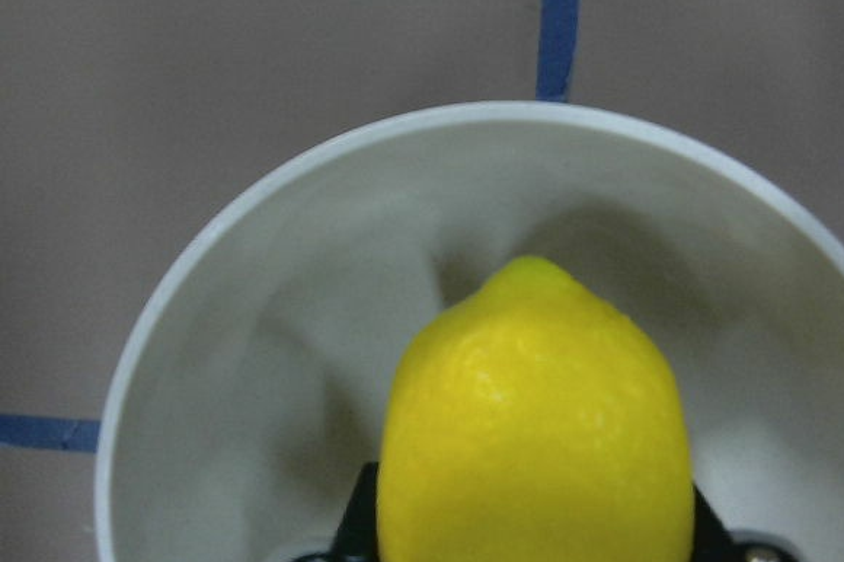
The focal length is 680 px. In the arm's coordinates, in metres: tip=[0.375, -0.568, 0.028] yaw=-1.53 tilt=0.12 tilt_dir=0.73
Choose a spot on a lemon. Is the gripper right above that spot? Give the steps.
Lemon: pixel (531, 441)
Spot straight below the gripper: (519, 453)
Error right in the image ≈ 0.003 m
Error up in the image ≈ 0.026 m
Image right, in the arm's axes = (cos(yaw), sin(yaw)) = (cos(-1.53), sin(-1.53)) = (0.041, -0.999)
Image up, in the arm's axes = (-sin(yaw), cos(yaw)) = (0.999, 0.041)
Move = error right × image right + error up × image up = 0.003 × (0.041, -0.999) + 0.026 × (0.999, 0.041) = (0.026, -0.002) m
Goal = tip + move = (0.375, -0.568) + (0.026, -0.002) = (0.401, -0.570) m
Length of the move = √(0.026² + (-0.002)²) = 0.026 m
Lined up (within 0.02 m)? 0.026 ≥ 0.02, so no
